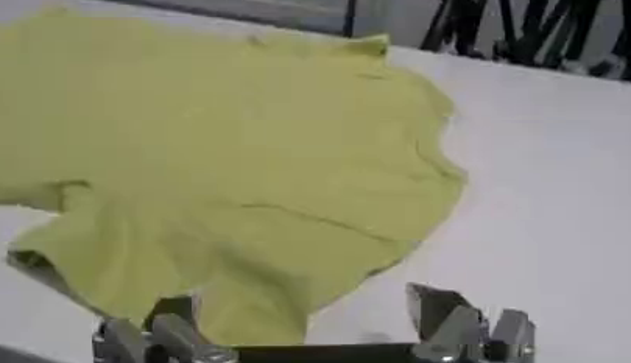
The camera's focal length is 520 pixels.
**The sleeve @ (151, 262): less than 42 centimeters from camera? Answer yes or no.**
Yes

**Give the depth of the spot at pixel (179, 240) relative to the camera. Reply in plain English.**
Maybe 28.2 centimeters.

**What is the distance between the spot at pixel (356, 270) and the sleeve @ (151, 262), measured point to point? Reply in plain English.**
Straight line: 10.7 centimeters.

**Tell me the distance from the viewpoint to the spot at pixel (211, 74). Reply in plain English.**
The spot at pixel (211, 74) sits about 52.0 centimeters away.

**Quick sanity check: the spot at pixel (356, 270) more than 20 centimeters out from the camera? Answer yes or no.**
Yes

**Which sits in front relative to the camera, the spot at pixel (511, 217) or the spot at pixel (454, 117)? Reply in plain English.**
The spot at pixel (511, 217) is nearer the lens.

**What is the distance between the camera and the spot at pixel (287, 13)? Reply in plain English.**
Approximately 112.3 centimeters.

